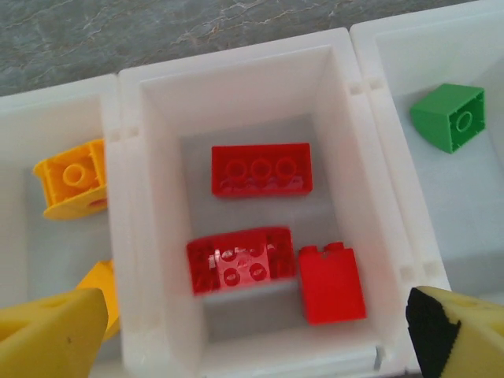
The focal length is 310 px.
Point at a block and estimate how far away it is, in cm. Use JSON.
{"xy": [449, 116], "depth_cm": 19.9}
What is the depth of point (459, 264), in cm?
20.2
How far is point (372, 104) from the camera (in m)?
0.15
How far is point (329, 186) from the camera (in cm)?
21.5
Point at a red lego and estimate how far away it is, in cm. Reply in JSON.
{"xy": [333, 298], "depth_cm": 17.4}
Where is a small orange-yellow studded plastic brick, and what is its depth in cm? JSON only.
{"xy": [72, 176], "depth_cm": 18.9}
